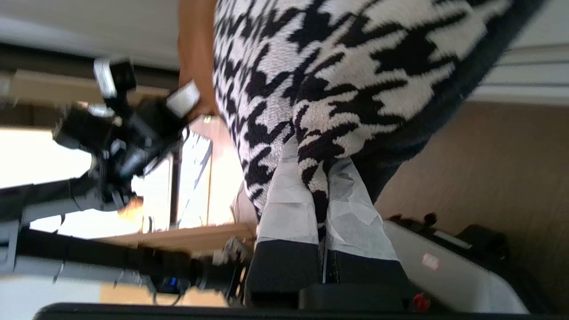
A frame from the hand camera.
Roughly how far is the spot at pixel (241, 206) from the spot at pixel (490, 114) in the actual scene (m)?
1.935
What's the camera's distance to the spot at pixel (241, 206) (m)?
2.328
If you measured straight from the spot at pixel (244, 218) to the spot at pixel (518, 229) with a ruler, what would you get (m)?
1.862
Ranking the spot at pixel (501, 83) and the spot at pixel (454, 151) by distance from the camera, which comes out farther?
spot at pixel (454, 151)
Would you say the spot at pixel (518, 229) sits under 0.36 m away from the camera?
no
